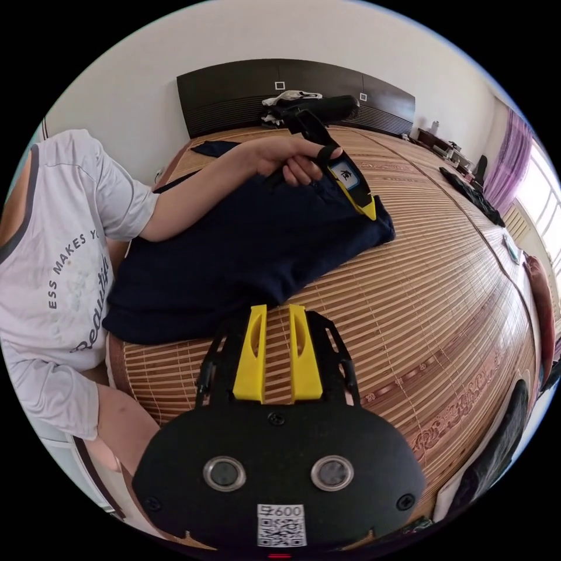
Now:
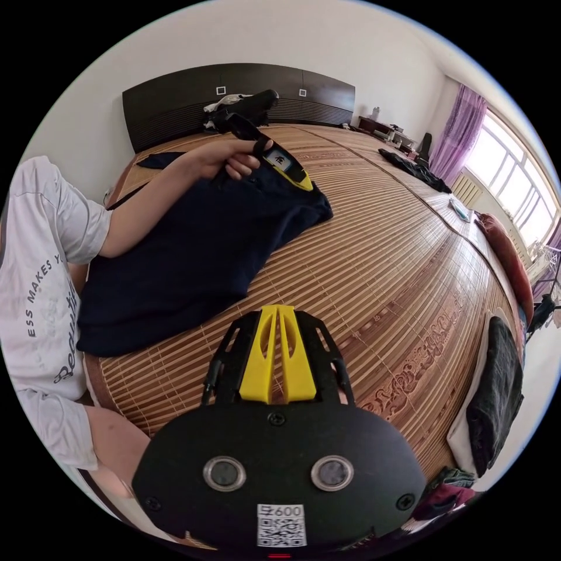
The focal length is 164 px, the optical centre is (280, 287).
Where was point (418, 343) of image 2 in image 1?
[452, 401]
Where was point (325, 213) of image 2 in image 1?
[387, 235]
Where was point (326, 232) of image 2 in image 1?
[388, 258]
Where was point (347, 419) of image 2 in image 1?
on the gripper
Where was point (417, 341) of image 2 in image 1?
[453, 398]
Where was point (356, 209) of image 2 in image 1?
[419, 235]
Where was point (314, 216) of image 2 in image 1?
[375, 236]
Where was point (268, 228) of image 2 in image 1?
[327, 242]
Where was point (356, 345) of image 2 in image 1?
[396, 393]
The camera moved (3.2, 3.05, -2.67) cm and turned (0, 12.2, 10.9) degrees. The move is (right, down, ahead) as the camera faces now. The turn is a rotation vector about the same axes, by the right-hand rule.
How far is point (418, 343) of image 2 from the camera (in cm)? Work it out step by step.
Same point in image 1: (452, 401)
Lens distortion: too large to triangulate
Depth ≈ 20.5 cm
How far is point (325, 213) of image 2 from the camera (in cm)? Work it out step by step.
Same point in image 1: (387, 235)
Lens distortion: too large to triangulate
Depth ≈ 36.0 cm
